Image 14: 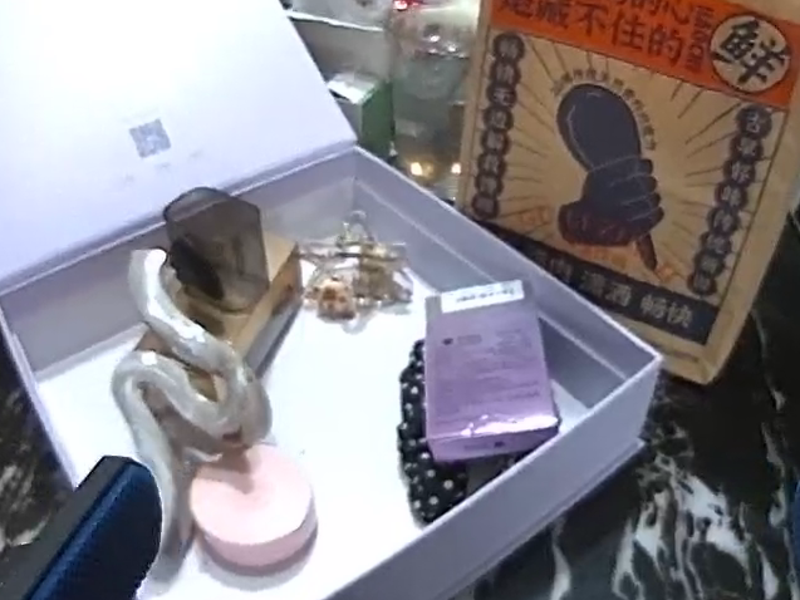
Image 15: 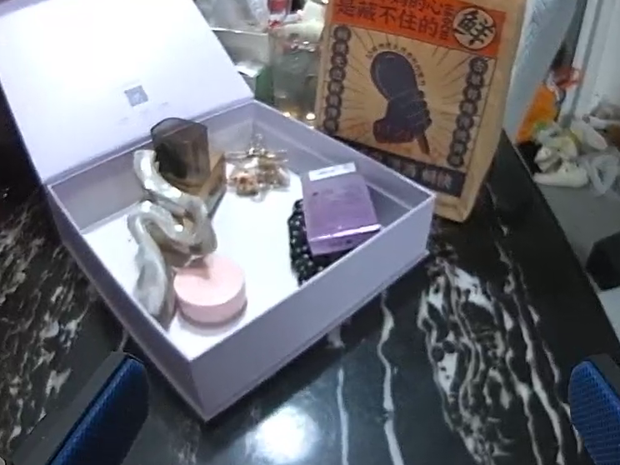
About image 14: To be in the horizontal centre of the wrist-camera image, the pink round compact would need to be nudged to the right.
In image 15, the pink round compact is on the left.
